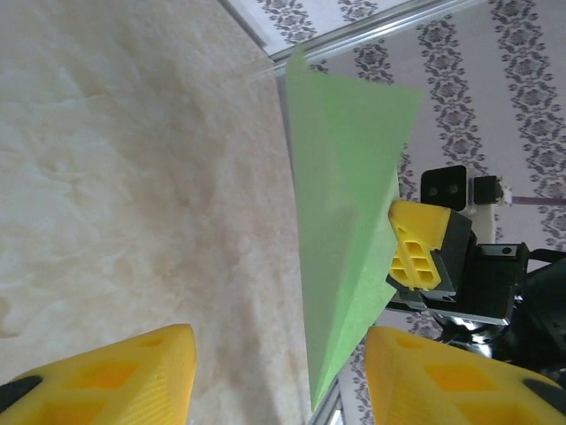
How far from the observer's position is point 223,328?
0.402m

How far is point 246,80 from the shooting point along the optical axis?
0.610 m

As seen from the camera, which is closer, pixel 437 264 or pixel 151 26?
pixel 437 264

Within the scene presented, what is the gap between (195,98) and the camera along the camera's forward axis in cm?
43.9

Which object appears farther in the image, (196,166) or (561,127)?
(561,127)

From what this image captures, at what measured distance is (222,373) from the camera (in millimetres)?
384

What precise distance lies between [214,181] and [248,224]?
3.77 inches

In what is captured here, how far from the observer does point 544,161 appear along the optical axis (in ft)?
2.077

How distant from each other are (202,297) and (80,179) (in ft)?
0.582

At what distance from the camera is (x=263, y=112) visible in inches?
26.10

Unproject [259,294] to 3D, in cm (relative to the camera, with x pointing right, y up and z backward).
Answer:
(-2.5, -11.4, -50.4)

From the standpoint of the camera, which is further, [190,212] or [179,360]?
[190,212]

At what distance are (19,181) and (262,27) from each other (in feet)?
2.051

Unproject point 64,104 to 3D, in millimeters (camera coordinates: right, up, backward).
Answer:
(-162, 85, -262)

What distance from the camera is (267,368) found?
0.481 m

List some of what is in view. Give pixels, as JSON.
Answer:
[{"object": "plane", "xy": [345, 221]}]

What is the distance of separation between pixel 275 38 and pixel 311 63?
0.108 metres

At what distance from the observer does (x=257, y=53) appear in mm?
692
